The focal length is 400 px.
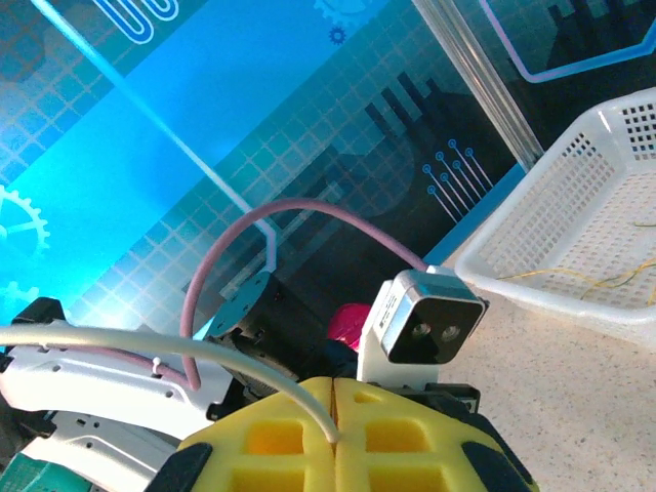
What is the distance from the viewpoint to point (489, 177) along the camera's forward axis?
2.725 ft

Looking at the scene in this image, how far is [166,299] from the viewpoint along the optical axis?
710 millimetres

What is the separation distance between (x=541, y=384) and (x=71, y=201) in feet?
2.355

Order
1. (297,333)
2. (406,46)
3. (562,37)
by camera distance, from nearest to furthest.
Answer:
1. (297,333)
2. (562,37)
3. (406,46)

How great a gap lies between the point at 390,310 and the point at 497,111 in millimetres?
730

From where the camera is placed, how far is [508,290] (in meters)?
0.432

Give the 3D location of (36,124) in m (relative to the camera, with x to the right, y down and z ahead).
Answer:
(-0.447, -0.192, 0.605)

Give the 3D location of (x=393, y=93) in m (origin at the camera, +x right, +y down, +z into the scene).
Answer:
(0.118, -0.290, 0.741)

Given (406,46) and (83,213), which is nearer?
(83,213)

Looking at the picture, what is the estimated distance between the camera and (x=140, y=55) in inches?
24.47

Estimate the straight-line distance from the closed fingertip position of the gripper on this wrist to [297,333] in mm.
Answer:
165

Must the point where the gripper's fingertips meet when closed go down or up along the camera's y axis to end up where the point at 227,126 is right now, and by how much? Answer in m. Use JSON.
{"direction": "up", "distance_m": 0.244}

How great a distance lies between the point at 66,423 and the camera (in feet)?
1.035

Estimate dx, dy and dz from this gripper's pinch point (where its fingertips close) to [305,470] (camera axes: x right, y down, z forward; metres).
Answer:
(-0.005, -0.003, -0.036)

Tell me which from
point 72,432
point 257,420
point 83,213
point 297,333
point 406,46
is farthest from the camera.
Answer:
point 406,46

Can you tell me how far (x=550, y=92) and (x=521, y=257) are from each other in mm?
338

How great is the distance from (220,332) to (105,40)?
22.99 inches

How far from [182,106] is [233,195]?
165 mm

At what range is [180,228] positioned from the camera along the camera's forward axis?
69.2 cm

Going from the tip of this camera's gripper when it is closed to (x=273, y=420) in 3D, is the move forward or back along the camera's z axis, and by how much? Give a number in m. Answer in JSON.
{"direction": "back", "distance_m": 0.021}

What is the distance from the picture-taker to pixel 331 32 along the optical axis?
2.264 ft

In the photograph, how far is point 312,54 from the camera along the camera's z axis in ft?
2.262

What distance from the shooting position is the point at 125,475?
31.3cm

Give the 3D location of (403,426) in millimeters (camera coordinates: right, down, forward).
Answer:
(13, 32, 72)

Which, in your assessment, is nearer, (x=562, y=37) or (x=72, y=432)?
(x=72, y=432)

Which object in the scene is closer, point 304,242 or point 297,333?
point 297,333

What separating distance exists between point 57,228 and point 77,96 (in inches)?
8.23
